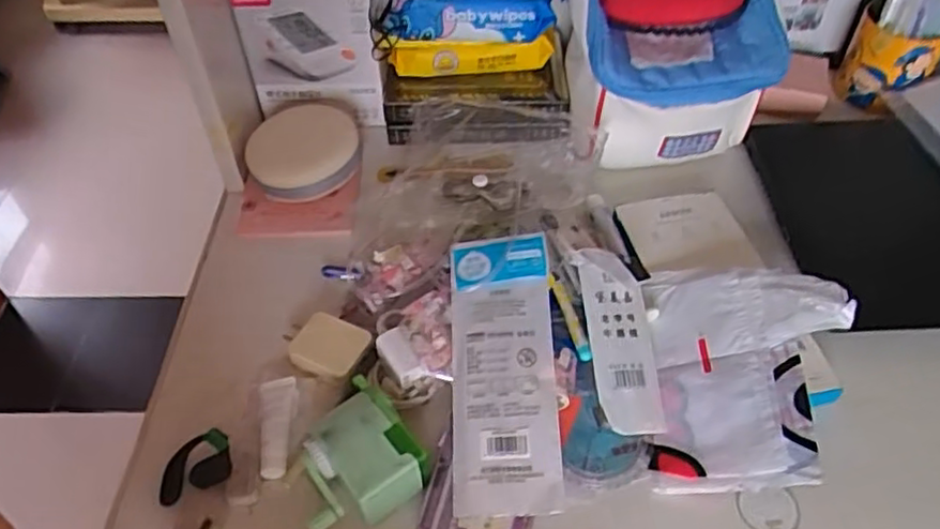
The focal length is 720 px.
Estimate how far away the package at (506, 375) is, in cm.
50.6
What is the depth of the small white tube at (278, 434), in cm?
51.8
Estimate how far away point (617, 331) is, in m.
0.538
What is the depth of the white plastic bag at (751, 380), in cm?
51.5
